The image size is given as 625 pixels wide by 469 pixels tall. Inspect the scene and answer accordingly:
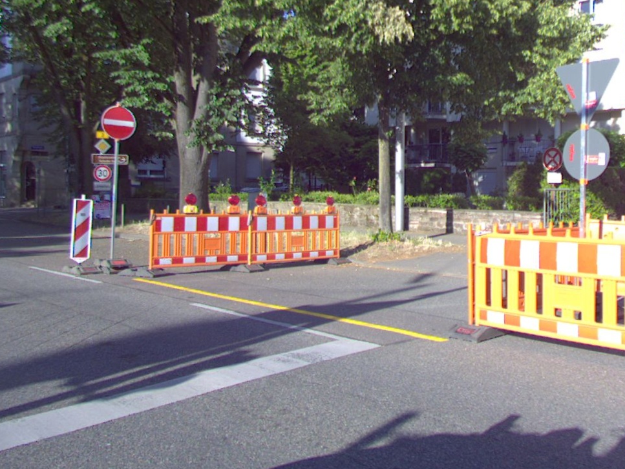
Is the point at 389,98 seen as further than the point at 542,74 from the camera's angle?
Yes

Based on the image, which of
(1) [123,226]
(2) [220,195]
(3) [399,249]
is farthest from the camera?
(2) [220,195]

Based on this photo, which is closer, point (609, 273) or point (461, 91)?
point (609, 273)

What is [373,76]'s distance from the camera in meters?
15.5

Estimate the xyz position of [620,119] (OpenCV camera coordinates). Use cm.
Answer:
(1396, -498, 2725)

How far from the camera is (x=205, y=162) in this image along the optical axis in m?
22.1

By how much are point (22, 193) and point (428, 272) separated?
135 feet

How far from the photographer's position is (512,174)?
32.0 metres

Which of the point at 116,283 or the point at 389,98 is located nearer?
the point at 116,283

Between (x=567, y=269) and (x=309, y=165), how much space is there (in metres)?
32.3

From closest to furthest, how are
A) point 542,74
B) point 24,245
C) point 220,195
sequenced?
point 542,74 → point 24,245 → point 220,195

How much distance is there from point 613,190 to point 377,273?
27.3 feet

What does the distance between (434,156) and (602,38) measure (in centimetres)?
2658

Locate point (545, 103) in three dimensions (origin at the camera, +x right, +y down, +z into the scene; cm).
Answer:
(467, -254, 1229)

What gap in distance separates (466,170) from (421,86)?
16.4 m

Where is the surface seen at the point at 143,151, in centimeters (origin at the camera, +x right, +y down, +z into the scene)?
(-918, -458, 3774)

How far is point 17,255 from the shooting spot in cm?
1630

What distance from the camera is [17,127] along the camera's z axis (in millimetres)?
45667

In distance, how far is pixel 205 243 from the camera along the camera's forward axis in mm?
18430

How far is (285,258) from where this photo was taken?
513 inches

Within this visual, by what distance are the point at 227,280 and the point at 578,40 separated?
769cm

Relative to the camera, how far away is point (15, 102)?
46.5 m

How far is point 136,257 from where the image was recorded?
16041mm
